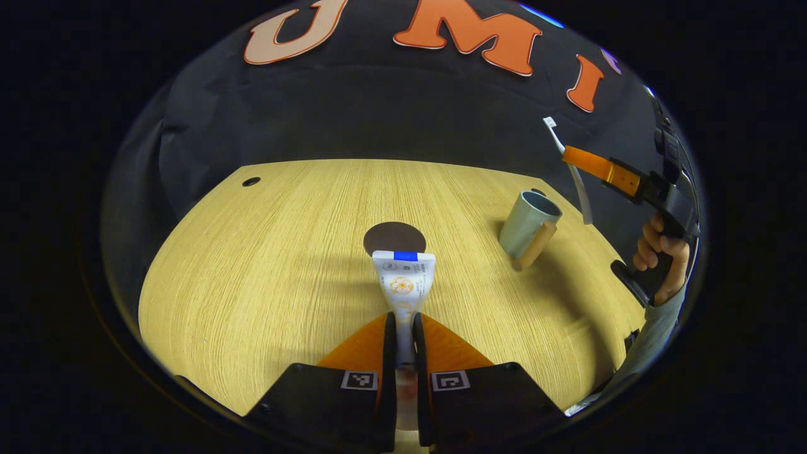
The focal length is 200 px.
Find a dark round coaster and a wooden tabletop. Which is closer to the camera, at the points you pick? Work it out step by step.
Dark round coaster: at (393, 238), depth ≈ 29.1 cm
Wooden tabletop: at (252, 284), depth ≈ 19.5 cm
Compare the depths: 19.5 < 29.1
Answer: wooden tabletop
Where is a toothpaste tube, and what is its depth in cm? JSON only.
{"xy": [403, 284], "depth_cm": 14.0}
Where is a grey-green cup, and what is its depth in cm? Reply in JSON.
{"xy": [526, 224], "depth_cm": 24.7}
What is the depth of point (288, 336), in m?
0.155
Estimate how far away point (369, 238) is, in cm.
28.6
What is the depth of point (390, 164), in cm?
52.8
